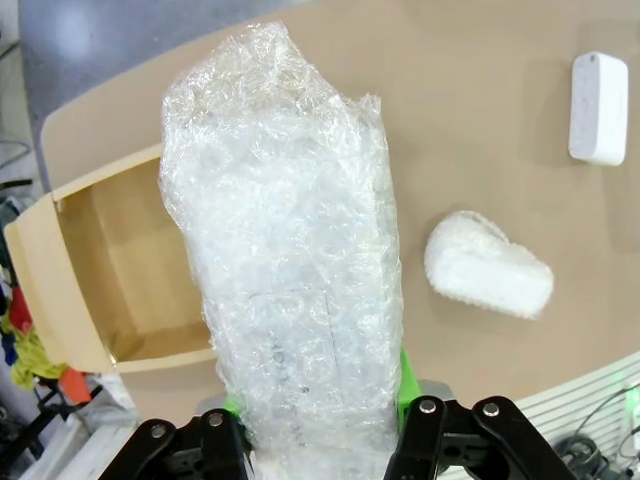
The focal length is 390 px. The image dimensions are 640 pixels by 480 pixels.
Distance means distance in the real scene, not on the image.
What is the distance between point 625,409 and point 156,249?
3.285 ft

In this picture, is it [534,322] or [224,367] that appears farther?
[534,322]

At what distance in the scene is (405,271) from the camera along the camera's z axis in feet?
1.577

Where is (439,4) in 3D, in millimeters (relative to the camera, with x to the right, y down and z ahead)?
(147, -290, 410)

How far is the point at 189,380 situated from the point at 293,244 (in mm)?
523

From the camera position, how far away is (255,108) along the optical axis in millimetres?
84

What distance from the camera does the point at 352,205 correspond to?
88mm

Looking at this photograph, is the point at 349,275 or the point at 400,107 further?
the point at 400,107

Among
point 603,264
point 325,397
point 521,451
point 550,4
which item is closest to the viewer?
point 521,451

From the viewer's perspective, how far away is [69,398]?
4.634 feet

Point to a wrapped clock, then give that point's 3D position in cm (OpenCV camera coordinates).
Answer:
(284, 277), at (-0.8, 0.9, 9.4)

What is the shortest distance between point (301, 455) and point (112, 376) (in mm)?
1718

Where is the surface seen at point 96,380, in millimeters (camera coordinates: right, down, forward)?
(-1019, 634, 1509)

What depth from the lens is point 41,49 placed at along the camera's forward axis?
1.300m

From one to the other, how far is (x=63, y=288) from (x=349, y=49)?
468 mm

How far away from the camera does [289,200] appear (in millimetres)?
88

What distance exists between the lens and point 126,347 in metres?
0.476

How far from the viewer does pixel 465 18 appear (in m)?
0.411
